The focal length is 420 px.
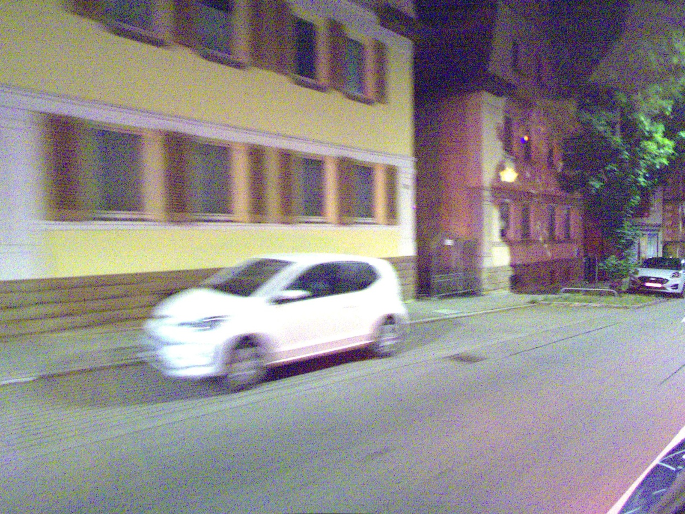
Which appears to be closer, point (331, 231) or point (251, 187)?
point (251, 187)

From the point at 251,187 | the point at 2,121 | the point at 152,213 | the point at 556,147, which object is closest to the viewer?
the point at 2,121

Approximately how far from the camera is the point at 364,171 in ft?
37.6

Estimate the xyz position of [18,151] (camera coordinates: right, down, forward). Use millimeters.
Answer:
(-4733, -1482, 6050)

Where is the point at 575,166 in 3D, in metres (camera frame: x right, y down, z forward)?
(9.48, -3.55, 17.54)

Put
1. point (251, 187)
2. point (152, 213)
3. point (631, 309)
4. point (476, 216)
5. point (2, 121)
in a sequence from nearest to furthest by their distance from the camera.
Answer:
point (2, 121), point (152, 213), point (251, 187), point (631, 309), point (476, 216)

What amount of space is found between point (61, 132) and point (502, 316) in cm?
968

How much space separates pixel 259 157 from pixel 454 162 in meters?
8.91

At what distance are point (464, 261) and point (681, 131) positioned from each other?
774cm

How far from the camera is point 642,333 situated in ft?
28.3

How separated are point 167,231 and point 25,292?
2.27m

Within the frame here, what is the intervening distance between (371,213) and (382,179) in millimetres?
899

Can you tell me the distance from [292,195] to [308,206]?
40.2 inches

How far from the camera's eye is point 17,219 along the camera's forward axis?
6052 mm

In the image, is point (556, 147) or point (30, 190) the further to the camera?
point (556, 147)

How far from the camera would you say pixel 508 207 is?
16.0 meters

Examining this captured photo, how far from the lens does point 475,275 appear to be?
1485 centimetres

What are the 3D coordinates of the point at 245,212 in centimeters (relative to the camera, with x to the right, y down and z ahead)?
(-195, -86, 853)

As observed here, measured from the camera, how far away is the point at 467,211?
15.1m

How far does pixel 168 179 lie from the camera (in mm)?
7356

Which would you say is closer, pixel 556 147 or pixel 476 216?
pixel 476 216

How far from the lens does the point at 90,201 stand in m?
6.73

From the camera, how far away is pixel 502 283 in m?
15.4
